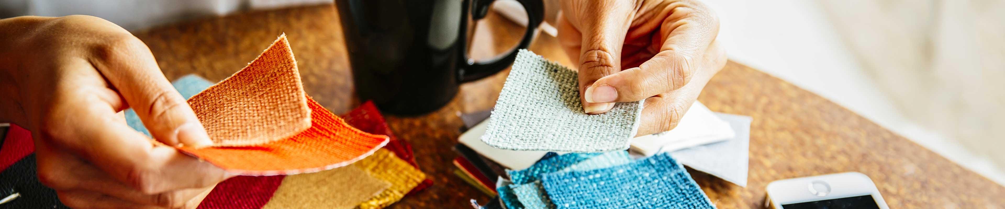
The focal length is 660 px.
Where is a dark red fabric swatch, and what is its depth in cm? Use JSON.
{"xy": [380, 127], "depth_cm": 43.2}
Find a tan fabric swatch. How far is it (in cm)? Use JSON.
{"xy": [256, 102], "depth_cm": 30.5}
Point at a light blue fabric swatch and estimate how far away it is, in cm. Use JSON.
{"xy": [554, 114], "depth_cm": 33.9}
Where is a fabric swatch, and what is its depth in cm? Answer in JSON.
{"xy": [275, 122], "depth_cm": 29.0}
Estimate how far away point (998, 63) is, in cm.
58.6
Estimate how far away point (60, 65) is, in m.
0.29
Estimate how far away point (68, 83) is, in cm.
28.7
